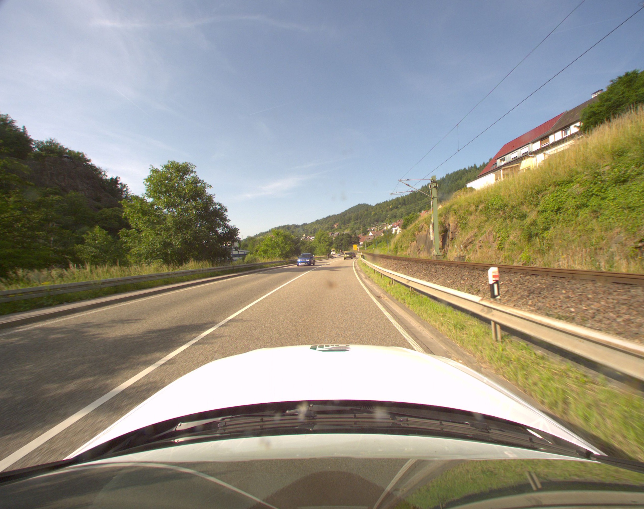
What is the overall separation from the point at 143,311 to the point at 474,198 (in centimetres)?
2214

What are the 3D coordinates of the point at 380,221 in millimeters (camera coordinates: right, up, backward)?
(12629, 7248, -56442)

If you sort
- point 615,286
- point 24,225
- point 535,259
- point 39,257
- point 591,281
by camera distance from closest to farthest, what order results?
point 615,286 → point 591,281 → point 535,259 → point 39,257 → point 24,225

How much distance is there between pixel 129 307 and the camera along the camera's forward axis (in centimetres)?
663

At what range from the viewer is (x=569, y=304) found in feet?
14.1

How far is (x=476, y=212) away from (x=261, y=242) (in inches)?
1091

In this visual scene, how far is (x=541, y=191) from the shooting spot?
1235 centimetres

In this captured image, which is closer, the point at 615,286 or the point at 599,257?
the point at 615,286

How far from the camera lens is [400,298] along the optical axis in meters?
7.16

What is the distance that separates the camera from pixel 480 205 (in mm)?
18409

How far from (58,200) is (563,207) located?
11174 cm

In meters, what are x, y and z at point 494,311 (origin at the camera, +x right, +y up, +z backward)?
(2.54, -0.87, -3.64)

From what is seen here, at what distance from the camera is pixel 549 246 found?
10.9m

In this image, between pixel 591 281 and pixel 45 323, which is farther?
pixel 45 323

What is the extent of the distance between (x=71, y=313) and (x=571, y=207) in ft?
57.6

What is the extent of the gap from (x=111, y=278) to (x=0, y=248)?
14546 mm

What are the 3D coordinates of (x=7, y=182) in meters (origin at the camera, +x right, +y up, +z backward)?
(-27.69, 6.01, -20.91)

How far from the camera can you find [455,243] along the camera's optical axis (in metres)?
19.7

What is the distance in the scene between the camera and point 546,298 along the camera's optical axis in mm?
4784

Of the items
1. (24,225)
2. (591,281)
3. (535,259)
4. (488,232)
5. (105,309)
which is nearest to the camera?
(591,281)

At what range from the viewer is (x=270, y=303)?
7154mm

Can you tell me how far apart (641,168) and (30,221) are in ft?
121

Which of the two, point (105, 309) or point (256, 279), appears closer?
point (105, 309)
